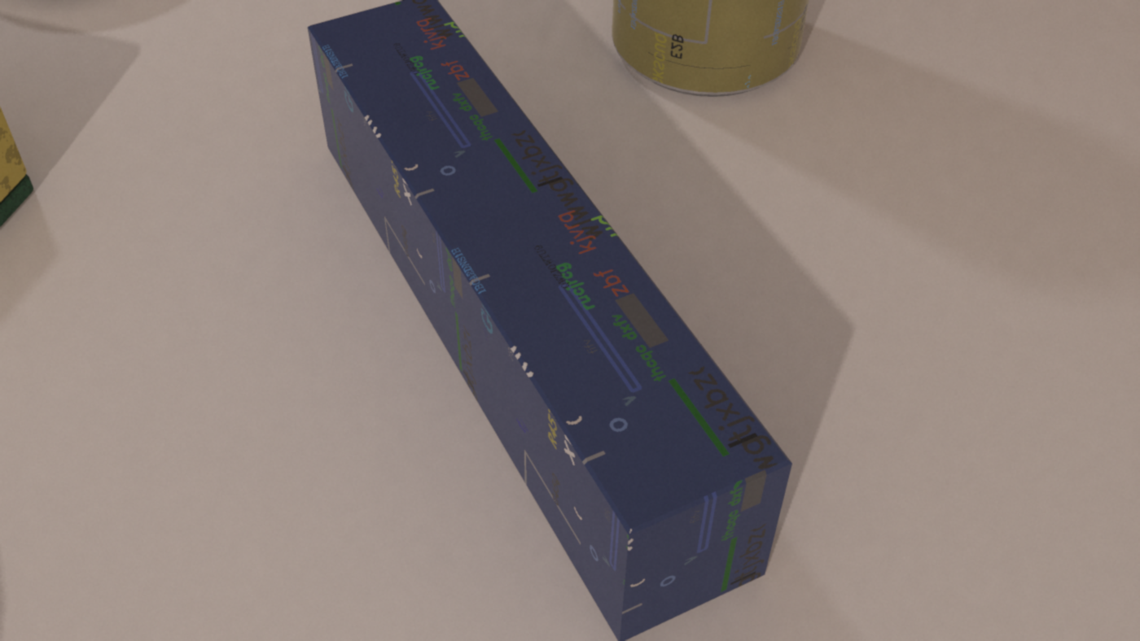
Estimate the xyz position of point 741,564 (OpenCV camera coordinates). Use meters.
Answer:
(0.040, 0.057, 0.293)

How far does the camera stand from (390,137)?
1.105ft

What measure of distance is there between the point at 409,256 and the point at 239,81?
0.12m

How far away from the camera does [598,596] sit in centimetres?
29.4

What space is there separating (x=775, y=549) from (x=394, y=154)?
0.461ft

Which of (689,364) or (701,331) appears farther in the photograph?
(701,331)

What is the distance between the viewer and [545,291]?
300 mm

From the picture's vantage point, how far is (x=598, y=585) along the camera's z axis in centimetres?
29.0

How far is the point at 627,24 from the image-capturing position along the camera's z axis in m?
0.42

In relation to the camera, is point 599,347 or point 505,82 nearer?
point 599,347

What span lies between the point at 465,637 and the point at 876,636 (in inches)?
3.76

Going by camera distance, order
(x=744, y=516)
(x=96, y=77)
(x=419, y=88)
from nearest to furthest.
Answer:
1. (x=744, y=516)
2. (x=419, y=88)
3. (x=96, y=77)

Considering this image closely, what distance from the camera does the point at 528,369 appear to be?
28.4 cm

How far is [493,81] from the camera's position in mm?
354

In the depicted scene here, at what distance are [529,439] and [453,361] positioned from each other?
0.177 ft

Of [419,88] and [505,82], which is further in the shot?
[505,82]

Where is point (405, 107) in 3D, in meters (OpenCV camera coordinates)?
(-0.045, -0.058, 0.345)

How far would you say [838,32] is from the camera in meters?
0.45

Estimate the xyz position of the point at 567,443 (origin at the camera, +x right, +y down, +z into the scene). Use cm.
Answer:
(0.0, 2.7, 27.4)

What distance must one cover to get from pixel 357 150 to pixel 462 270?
0.08 m

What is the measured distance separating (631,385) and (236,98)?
0.684ft

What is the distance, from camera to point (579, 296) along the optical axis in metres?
0.30

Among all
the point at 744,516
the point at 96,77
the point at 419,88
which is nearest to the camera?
the point at 744,516
